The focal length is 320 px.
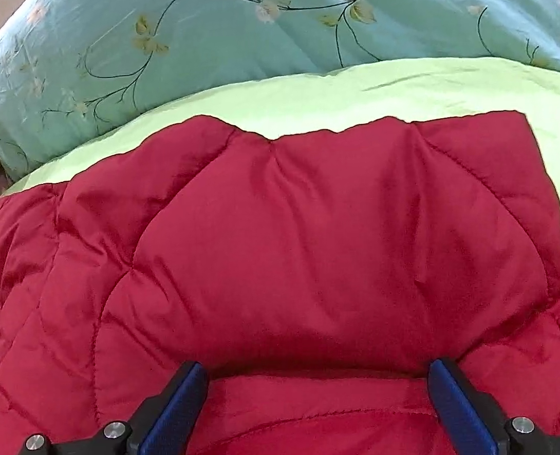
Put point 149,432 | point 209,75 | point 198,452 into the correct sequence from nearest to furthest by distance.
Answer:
point 149,432 < point 198,452 < point 209,75

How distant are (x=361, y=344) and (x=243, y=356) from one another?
1.66 inches

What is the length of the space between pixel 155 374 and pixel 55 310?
7.0cm

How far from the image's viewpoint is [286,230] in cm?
10.9

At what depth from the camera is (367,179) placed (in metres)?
0.10

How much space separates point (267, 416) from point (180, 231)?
0.08 metres

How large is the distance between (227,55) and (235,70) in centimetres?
2.4

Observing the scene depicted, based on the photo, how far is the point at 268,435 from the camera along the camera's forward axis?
89 millimetres

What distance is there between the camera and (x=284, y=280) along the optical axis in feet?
0.34

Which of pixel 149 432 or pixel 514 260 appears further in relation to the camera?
pixel 514 260

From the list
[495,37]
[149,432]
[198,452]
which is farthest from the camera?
[495,37]

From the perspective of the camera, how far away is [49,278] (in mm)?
146

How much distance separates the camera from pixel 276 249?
0.11 meters

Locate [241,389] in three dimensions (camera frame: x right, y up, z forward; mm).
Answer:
(-15, -58, 104)

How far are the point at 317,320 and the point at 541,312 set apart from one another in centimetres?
9.1

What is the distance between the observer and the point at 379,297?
0.10 m

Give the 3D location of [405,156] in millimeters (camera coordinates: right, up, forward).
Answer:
(44, 27, 105)

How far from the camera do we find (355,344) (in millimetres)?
96

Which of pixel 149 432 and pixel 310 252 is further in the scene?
pixel 310 252

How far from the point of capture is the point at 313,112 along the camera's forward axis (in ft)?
1.03

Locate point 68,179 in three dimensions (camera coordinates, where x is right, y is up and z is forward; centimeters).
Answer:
(-33.1, 8.8, 41.2)

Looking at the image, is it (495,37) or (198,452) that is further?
(495,37)

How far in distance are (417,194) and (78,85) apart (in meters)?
0.53
